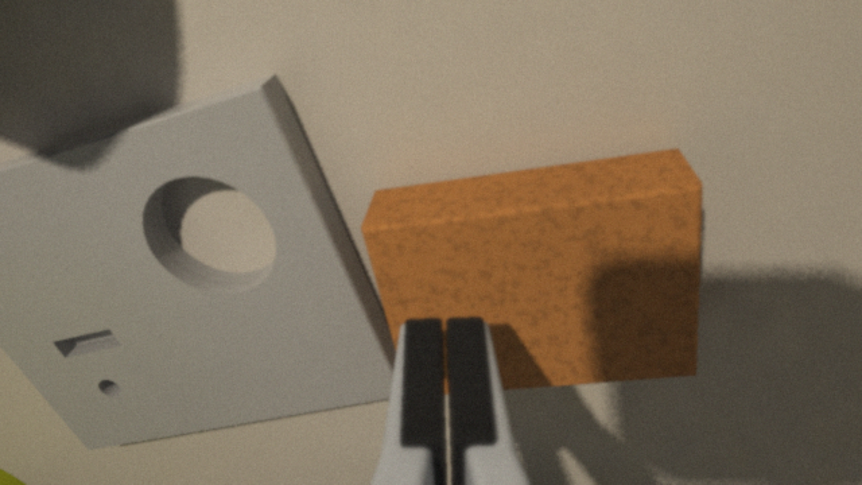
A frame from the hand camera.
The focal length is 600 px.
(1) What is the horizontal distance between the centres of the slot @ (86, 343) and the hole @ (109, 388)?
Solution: About 1.5 centimeters
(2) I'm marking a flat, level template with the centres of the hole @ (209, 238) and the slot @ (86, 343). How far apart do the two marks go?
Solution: About 5.0 centimeters
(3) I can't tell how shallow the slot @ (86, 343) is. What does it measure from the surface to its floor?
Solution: About 0.5 centimeters
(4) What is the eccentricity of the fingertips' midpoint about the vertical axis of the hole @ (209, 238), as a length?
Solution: About 5.3 centimeters
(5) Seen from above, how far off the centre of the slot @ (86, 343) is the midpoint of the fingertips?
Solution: About 9.4 centimeters
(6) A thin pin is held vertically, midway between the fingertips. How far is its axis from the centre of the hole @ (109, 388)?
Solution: About 9.7 centimeters
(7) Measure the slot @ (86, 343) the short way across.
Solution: About 0.5 centimeters
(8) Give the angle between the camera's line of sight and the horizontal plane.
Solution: About 59 degrees
